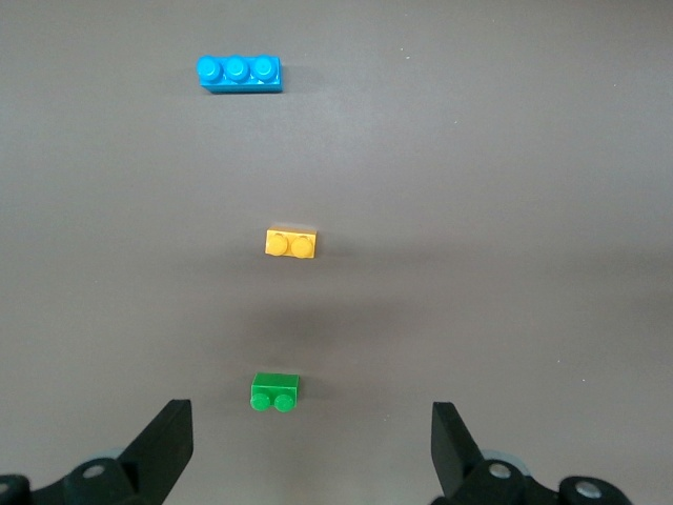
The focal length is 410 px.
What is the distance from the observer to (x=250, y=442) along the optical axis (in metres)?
0.620

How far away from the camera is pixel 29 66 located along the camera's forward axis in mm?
502

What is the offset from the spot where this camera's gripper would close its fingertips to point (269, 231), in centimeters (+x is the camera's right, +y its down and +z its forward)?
(-7.9, -9.4, 35.7)

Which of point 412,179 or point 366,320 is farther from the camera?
point 366,320

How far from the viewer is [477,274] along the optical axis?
57.5 cm

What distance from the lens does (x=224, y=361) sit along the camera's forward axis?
23.27 inches

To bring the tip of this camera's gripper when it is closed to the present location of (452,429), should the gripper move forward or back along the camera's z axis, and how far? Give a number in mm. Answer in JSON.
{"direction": "back", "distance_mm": 38}

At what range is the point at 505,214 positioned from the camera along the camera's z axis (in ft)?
1.833

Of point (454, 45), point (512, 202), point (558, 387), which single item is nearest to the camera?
point (454, 45)

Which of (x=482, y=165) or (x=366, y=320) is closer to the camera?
(x=482, y=165)

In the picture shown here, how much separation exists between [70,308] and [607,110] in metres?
0.779

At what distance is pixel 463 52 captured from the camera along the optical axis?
513mm

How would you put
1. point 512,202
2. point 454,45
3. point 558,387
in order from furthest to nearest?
point 558,387
point 512,202
point 454,45

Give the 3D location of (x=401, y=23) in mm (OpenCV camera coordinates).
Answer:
(76, -291, 504)

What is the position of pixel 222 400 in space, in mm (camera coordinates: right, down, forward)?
(-175, 213, 604)

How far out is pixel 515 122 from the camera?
534mm

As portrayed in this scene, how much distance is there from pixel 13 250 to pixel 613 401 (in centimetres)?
90.0

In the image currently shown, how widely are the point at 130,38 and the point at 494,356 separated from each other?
650mm

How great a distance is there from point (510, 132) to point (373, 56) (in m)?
0.204

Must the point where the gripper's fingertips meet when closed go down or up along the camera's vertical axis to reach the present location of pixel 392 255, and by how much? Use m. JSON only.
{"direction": "up", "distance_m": 0.065}

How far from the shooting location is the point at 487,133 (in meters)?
0.536

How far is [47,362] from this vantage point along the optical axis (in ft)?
1.914

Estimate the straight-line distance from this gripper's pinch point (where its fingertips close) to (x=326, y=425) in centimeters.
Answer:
49.3

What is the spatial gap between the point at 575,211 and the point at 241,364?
520mm

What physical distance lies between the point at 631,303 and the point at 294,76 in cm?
57.2

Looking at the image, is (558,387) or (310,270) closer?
(310,270)

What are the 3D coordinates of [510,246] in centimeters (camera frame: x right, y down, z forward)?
(23.9, -1.5, 56.8)
